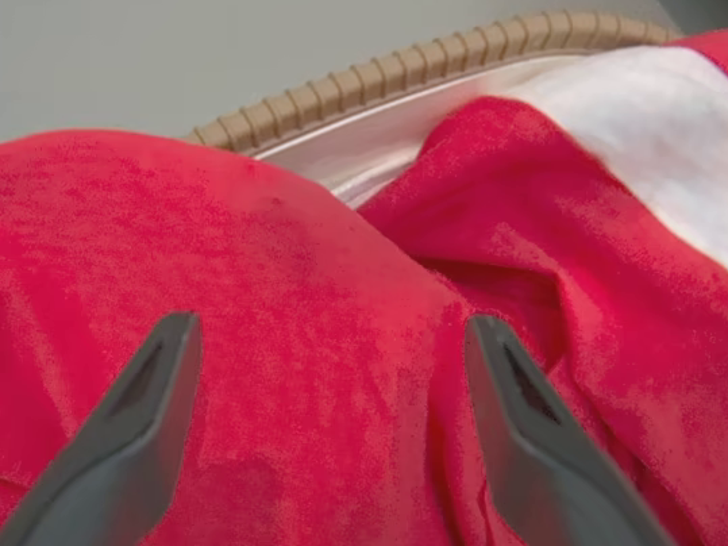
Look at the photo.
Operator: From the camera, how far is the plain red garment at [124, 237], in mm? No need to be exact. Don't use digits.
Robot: one hundred forty-nine millimetres
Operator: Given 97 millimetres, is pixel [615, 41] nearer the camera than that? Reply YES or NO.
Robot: NO
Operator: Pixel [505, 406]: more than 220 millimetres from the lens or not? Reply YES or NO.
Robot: NO
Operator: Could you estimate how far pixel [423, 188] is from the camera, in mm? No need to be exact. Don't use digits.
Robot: one hundred ninety-eight millimetres
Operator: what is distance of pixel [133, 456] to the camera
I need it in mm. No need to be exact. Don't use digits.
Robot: seventy-eight millimetres
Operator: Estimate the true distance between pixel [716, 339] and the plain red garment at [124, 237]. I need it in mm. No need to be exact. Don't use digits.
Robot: one hundred fifty-three millimetres
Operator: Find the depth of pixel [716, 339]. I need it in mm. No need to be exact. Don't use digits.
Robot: one hundred seventy-nine millimetres
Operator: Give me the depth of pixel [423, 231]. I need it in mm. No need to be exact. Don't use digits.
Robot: two hundred two millimetres
